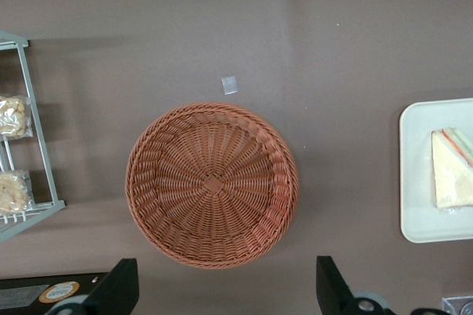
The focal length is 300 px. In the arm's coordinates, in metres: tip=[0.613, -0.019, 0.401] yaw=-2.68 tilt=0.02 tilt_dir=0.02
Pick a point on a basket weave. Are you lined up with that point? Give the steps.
Basket weave: pixel (213, 185)
Where the gripper would land: (243, 145)
Offset right in the picture ≈ -0.057 m
Offset up in the picture ≈ -0.074 m
Picture right, in the arm's axes = (cos(yaw), sin(yaw)) = (cos(-2.68), sin(-2.68)) = (-0.895, -0.445)
Picture up, in the arm's axes = (-sin(yaw), cos(yaw)) = (0.445, -0.895)
Move = offset right × picture right + offset up × picture up = -0.057 × (-0.895, -0.445) + (-0.074) × (0.445, -0.895) = (0.018, 0.092) m
New position = tip + move = (0.613, -0.019) + (0.018, 0.092) = (0.631, 0.073) m
Distance to move = √(0.018² + 0.092²) = 0.094 m
Lined up (within 0.02 m)? 0.094 ≥ 0.02, so no
